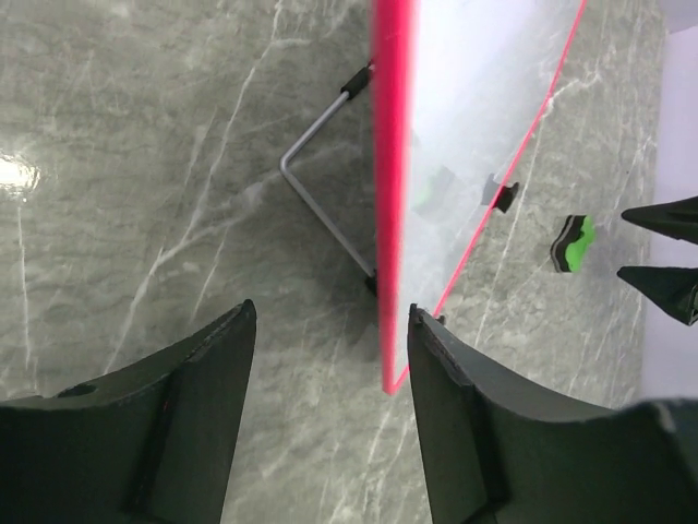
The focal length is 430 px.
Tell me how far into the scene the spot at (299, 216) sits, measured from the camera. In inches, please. Approximately 10.8 in.
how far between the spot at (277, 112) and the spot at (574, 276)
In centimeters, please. Best guess: 42.9 cm.
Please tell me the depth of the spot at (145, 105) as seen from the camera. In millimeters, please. The spot at (145, 105) sits about 215 mm away.
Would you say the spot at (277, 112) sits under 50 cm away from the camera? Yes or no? Yes.
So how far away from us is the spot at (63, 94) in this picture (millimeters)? The spot at (63, 94) sits about 193 mm away.
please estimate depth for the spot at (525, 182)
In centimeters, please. 44.5 cm or so.
